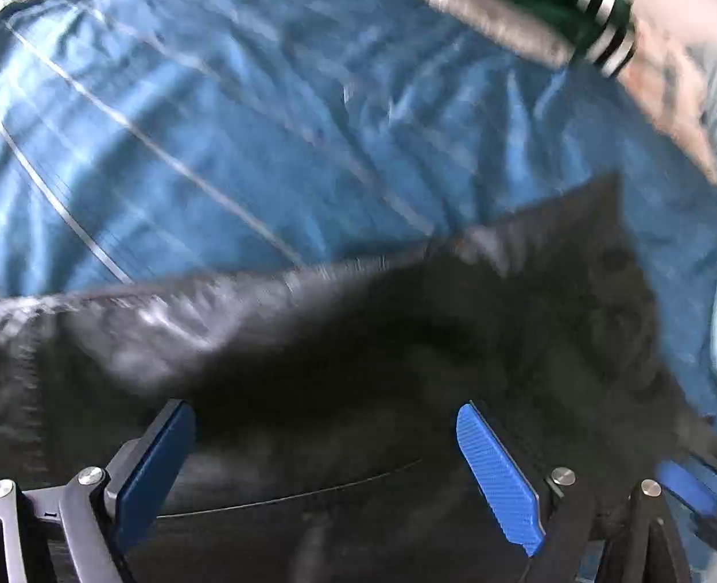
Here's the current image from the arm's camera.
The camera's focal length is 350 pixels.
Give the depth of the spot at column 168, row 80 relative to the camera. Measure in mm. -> 186 mm
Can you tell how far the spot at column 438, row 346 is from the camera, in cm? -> 19.6 cm
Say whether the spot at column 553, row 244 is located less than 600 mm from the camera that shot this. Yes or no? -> yes
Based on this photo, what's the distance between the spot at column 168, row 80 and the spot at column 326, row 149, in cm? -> 12.6 cm
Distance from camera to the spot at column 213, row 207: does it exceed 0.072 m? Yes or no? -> yes
